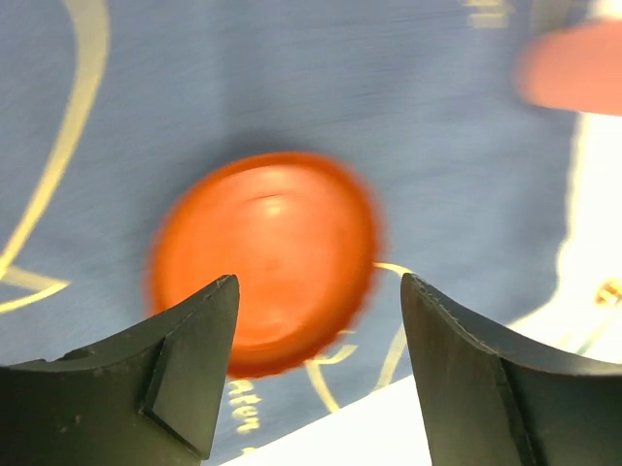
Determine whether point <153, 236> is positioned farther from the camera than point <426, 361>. yes
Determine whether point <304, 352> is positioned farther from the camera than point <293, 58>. yes
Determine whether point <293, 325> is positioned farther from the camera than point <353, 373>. no
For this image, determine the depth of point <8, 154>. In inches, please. approximately 7.9 inches
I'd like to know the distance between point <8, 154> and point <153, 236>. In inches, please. approximately 3.4 inches
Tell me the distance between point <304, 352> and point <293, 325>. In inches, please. approximately 1.0 inches
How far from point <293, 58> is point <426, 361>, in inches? approximately 8.3 inches
